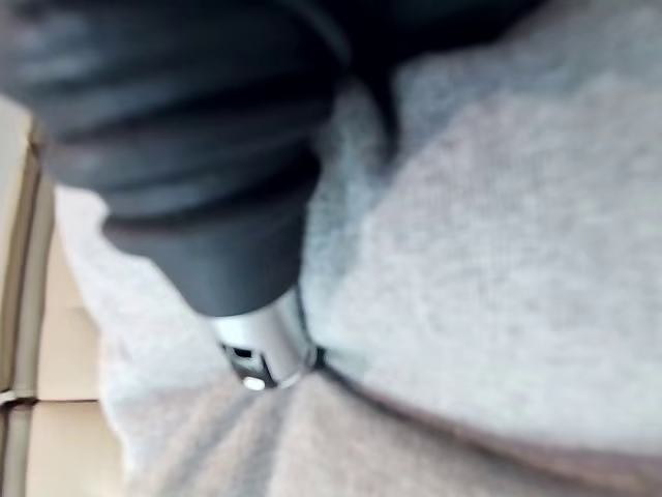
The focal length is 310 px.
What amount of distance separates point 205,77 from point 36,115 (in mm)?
40

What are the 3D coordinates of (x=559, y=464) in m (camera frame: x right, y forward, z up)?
(0.060, 0.077, -0.052)

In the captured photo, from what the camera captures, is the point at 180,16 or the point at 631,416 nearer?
the point at 180,16

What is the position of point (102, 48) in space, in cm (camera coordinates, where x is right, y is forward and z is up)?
(-3.8, 5.3, 3.7)

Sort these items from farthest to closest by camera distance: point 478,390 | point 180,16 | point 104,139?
point 478,390
point 104,139
point 180,16

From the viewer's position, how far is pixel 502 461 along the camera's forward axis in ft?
0.262

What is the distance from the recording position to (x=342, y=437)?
3.72 inches

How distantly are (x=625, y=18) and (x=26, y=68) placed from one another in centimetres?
12.7

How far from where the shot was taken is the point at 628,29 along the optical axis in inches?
2.50

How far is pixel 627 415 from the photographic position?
0.272 feet

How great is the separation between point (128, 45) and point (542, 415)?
119 mm

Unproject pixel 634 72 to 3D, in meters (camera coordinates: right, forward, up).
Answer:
(0.068, 0.065, 0.041)

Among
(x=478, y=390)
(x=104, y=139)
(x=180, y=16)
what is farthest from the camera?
(x=478, y=390)

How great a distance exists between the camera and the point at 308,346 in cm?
10.0

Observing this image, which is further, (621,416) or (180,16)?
(621,416)

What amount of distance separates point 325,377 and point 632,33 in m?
0.116

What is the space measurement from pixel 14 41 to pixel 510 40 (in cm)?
9.9

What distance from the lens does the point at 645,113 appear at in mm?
66

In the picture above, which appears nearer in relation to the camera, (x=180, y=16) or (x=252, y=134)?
(x=180, y=16)

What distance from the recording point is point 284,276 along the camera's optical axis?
0.280 feet

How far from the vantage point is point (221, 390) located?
0.125 meters

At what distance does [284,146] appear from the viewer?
76mm

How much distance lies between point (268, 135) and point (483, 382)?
92mm
